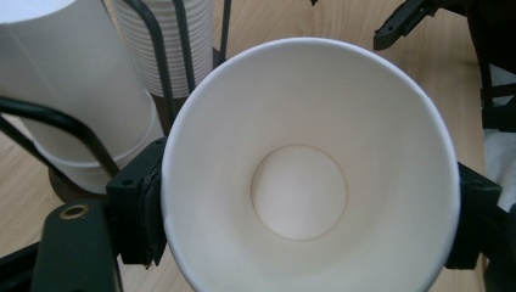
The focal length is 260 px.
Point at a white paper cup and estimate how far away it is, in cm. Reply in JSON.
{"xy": [304, 177], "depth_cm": 10.9}
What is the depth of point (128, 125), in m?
0.159
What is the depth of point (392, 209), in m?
0.074
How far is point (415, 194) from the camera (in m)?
0.069
